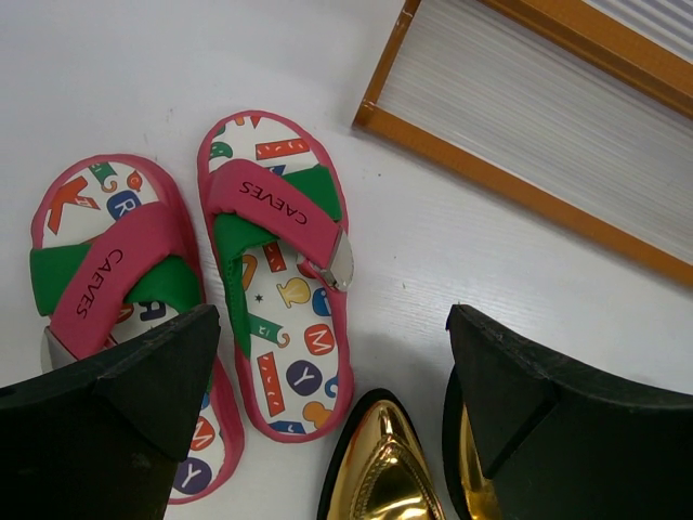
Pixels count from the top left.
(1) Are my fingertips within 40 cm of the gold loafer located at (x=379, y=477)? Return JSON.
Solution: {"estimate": true}
